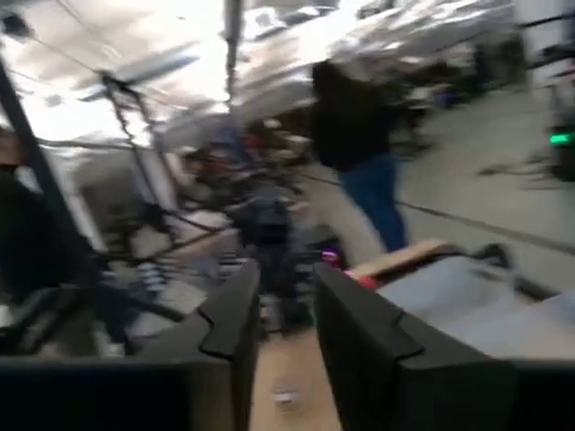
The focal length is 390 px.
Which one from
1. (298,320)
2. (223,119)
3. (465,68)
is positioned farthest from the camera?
(465,68)

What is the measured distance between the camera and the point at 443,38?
221.20 inches

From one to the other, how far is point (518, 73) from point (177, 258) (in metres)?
5.83

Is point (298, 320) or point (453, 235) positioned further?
point (453, 235)

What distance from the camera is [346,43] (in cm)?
538.2

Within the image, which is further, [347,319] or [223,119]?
[223,119]

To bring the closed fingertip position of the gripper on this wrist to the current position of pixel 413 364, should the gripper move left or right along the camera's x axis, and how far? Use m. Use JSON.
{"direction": "right", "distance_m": 0.018}

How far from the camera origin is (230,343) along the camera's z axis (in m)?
0.06

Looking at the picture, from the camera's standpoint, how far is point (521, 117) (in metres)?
5.77

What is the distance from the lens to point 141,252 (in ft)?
7.42

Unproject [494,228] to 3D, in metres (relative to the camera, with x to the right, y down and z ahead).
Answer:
(1.575, 0.096, 3.124)

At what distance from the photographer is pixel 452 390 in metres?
0.05

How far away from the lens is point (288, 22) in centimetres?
485.8

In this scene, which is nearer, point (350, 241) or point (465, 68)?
point (350, 241)

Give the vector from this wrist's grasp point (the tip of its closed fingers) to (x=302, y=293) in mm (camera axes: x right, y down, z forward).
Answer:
(29, 147, 718)

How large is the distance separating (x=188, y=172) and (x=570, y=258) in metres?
3.52

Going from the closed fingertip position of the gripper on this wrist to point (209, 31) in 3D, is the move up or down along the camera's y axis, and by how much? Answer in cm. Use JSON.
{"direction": "up", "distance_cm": 204.7}

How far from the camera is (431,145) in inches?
242.40

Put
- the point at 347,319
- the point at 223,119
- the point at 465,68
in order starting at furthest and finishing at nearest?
the point at 465,68 → the point at 223,119 → the point at 347,319

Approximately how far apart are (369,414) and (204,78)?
5039 mm

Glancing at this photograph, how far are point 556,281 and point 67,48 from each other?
4151 millimetres

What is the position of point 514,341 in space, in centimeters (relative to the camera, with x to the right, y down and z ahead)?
(28.8, 16.1, 52.2)

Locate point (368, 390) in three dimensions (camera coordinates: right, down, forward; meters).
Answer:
(0.015, 0.033, 0.075)

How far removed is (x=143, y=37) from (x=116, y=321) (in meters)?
3.77

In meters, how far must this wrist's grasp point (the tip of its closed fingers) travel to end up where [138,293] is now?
0.76

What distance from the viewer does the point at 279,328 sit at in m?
0.81

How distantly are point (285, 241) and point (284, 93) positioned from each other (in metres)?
4.69
